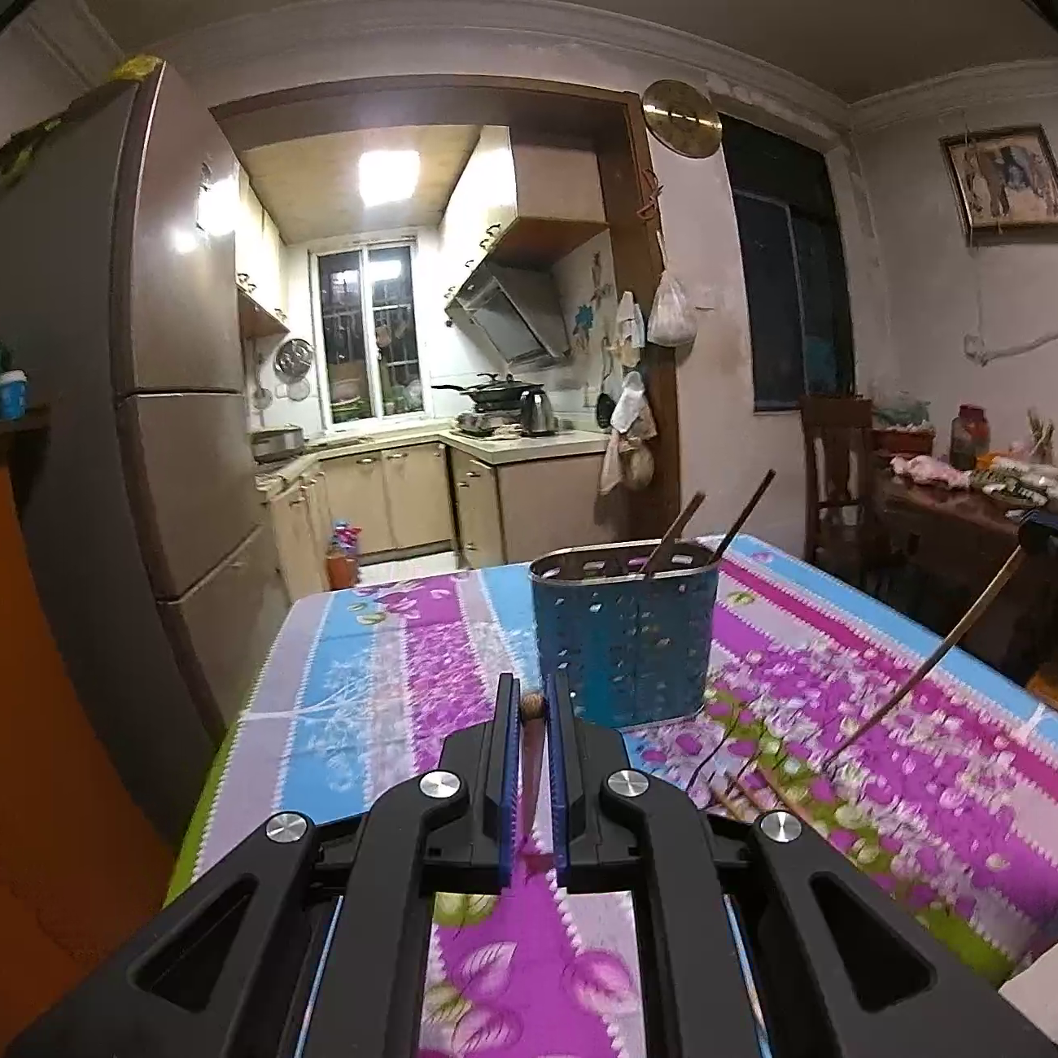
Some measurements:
- Tell me the distance between the camera and the fridge. (Unit: m) Tell me briefly.
- Looks like 0.75 m.
- Work out which of the wooden chair and the blue perforated utensil holder is closer to the camera. Answer in a sentence.
- The blue perforated utensil holder is closer.
- Would the blue perforated utensil holder make it through a 0.32 m-wide passage? Reply YES or NO.
- YES
